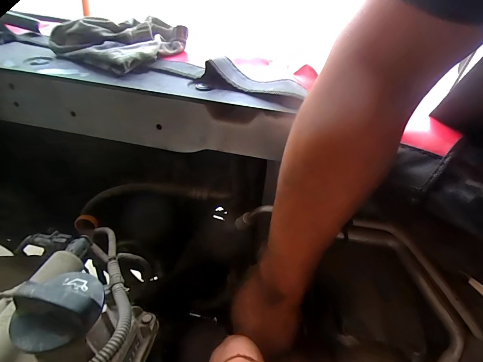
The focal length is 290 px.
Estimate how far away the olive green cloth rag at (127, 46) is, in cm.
39.8
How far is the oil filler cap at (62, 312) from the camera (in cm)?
19.2
